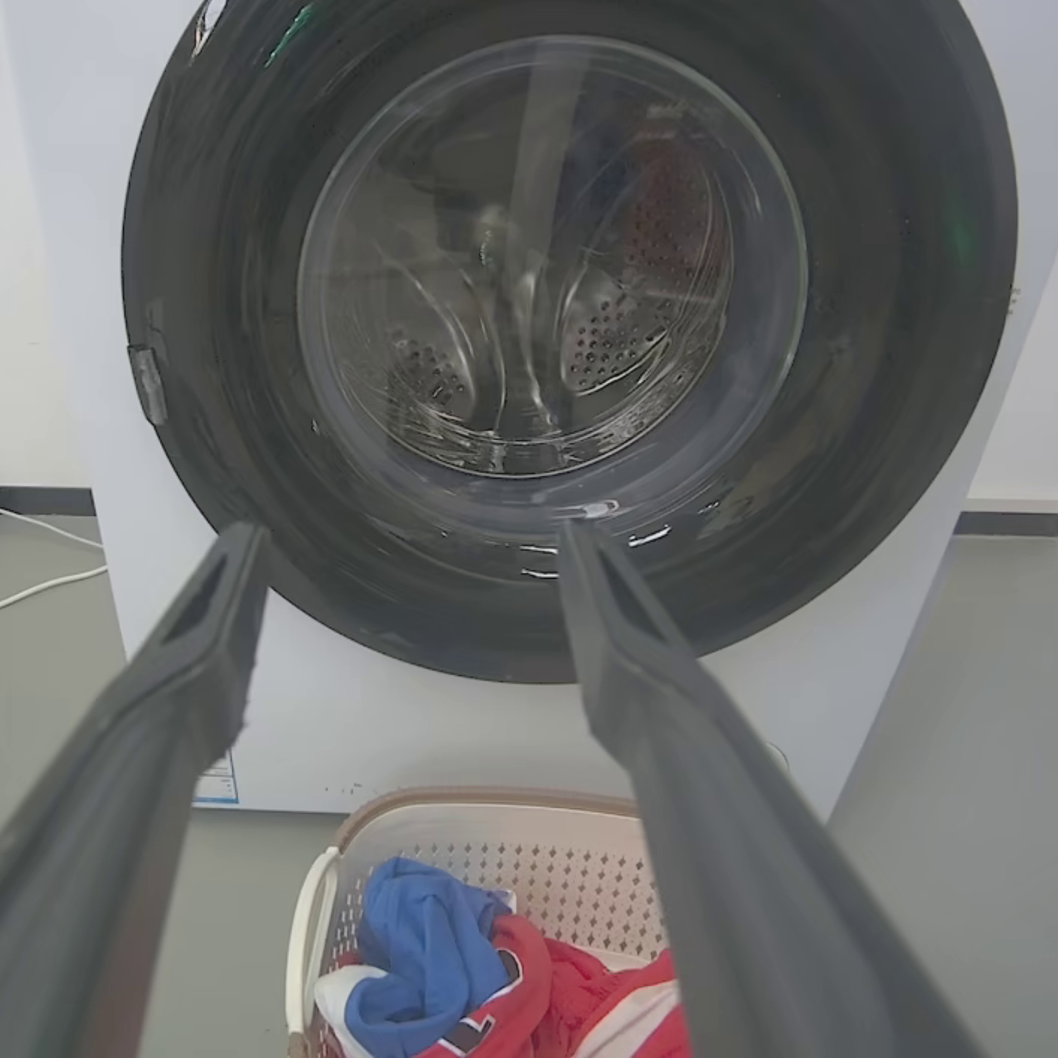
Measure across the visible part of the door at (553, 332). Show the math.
True size ≈ 49.0 cm
Opposite edges: (126, 332), (1000, 332)
Size in pixels = 1000 - 126 = 874 px
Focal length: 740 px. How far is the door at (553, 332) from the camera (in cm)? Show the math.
Distance from the camera = focal length * true size / size in pixels = 740 * 49.0 / 874 = 41.5 cm
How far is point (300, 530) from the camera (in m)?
0.483
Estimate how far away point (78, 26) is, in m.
0.382
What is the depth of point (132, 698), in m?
0.077
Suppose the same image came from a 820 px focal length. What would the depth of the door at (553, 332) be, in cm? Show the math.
Distance from the camera = focal length * true size / size in pixels = 820 * 49.0 / 874 = 46.0 cm
